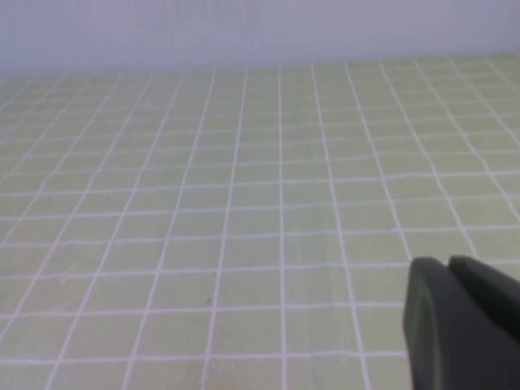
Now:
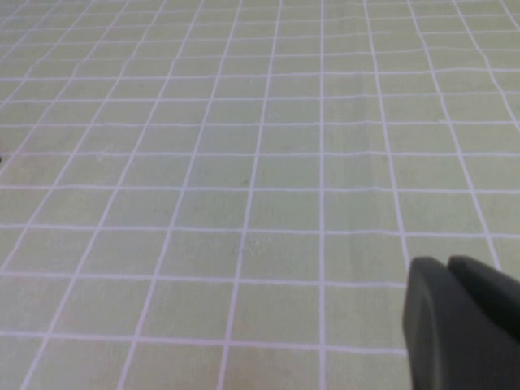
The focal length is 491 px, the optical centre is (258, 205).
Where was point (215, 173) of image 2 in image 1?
[178, 292]
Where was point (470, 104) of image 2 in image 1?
[419, 211]
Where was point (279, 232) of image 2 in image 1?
[242, 357]
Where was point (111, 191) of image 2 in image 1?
[73, 318]
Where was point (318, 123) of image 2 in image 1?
[279, 234]
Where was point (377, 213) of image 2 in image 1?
[336, 331]
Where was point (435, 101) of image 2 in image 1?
[387, 208]
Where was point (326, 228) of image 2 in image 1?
[287, 351]
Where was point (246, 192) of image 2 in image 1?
[209, 313]
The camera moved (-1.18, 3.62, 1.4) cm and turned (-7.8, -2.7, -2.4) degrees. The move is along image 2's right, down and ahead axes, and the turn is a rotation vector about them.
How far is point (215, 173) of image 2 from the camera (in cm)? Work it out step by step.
Match in image 1: (178, 292)
Lens distortion: small
With the camera's turn undone = (178, 292) rotated by (7.8, 2.7, 2.4) degrees = (200, 221)
Disparity in y = 221 - 173 = 48 px
Pixels from centre = 221 - 205 = 16 px
Depth = (focal length * move down - pixels from centre * move ahead) / disparity = (491 * 3.62 - 16 * 1.4) / 48 = (1777.42 - 22.4) / 48 = 1755.02 / 48 = 36.6 cm
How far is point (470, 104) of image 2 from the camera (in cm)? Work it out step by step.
Match in image 1: (419, 211)
Lens distortion: small
With the camera's turn undone = (419, 211) rotated by (7.8, 2.7, 2.4) degrees = (447, 151)
Disparity in y = 151 - 104 = 47 px
Pixels from centre = 151 - 205 = -54 px
Depth = (focal length * move down - pixels from centre * move ahead) / disparity = (491 * 3.62 - (-54) * 1.4) / 47 = (1777.42 - (-75.6)) / 47 = 1853.02 / 47 = 39.4 cm
